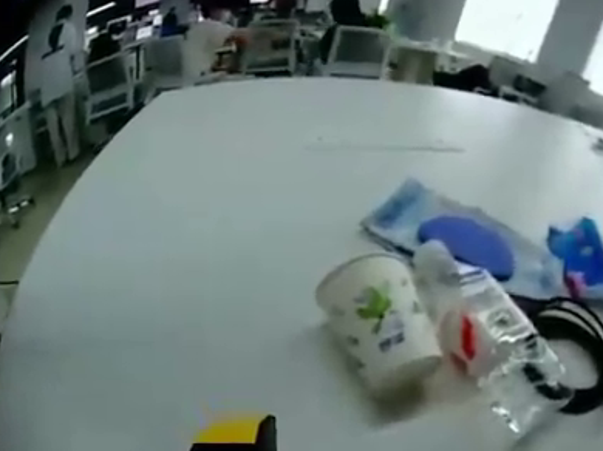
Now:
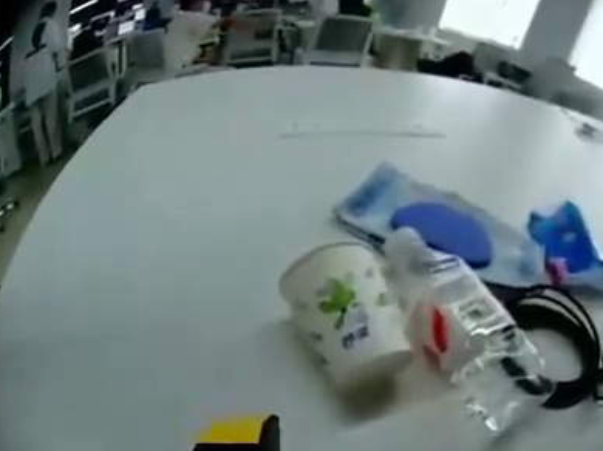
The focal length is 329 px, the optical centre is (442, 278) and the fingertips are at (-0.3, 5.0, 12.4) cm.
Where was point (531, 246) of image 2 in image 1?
[550, 260]
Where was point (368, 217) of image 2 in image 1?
[396, 229]
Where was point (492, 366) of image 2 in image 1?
[515, 372]
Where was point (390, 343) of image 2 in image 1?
[423, 349]
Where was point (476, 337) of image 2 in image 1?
[503, 344]
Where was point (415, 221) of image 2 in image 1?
[441, 235]
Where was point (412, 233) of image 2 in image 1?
[439, 247]
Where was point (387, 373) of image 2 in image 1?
[417, 377]
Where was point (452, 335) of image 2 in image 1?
[479, 343]
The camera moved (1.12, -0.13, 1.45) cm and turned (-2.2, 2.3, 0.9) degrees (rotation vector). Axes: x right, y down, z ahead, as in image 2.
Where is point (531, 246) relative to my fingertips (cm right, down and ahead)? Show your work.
Match in image 1: (550, 260)
Lens distortion: small
Without the rotation = (550, 260) rotated by (2.2, -2.3, -0.9) degrees = (535, 246)
Shift in x = 535 - 531 = 4 px, too small to triangulate
Estimated depth ≈ 35.8 cm
Right of the camera ≈ 10.0 cm
Down from the camera ≈ -3.6 cm
Offset = (right, down, depth) - fingertips = (10.0, -3.6, 35.8) - (-0.3, 5.0, 12.4) = (10.3, -8.6, 23.4) cm
Would the fingertips close on that exact spot? no
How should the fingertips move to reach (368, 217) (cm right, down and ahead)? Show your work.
Match in image 1: (396, 229)
Lens distortion: too large to triangulate
Estimated depth ≈ 32.6 cm
Right of the camera ≈ -7.5 cm
Down from the camera ≈ -6.3 cm
Offset = (right, down, depth) - fingertips = (-7.5, -6.3, 32.6) - (-0.3, 5.0, 12.4) = (-7.2, -11.3, 20.2) cm
Would the fingertips close on that exact spot? no
